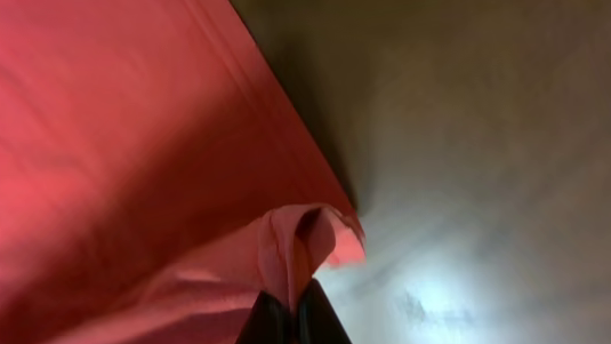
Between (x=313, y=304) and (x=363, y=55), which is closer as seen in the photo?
(x=313, y=304)

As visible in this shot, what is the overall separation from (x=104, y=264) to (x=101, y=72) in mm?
119

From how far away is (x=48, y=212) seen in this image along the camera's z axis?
22.9cm

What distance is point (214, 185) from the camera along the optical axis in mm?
205

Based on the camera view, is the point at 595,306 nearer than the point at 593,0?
No

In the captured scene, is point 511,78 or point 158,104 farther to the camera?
point 158,104

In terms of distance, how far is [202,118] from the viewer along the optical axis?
7.76 inches

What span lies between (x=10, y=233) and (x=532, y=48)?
32.0 centimetres

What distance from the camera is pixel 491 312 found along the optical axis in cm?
20.5

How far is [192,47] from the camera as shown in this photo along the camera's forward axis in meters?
0.188

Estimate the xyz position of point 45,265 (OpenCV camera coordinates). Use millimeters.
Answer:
(-174, 63, 238)

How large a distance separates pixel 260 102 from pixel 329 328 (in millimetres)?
140

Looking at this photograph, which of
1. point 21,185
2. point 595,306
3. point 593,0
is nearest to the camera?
point 593,0

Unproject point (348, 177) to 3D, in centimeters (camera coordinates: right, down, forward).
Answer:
(2.2, 0.3, 19.5)

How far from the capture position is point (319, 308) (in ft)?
0.257

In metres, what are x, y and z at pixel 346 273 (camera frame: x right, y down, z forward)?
(0.023, 0.058, 0.210)

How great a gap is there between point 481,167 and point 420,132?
34 millimetres

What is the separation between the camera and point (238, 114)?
194 millimetres

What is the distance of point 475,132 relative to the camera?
0.180 m

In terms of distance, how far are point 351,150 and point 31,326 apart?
0.255 m

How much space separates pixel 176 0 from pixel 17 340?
0.262 m

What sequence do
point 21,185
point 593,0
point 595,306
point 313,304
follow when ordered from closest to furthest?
1. point 313,304
2. point 593,0
3. point 595,306
4. point 21,185

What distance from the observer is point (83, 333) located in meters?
0.243
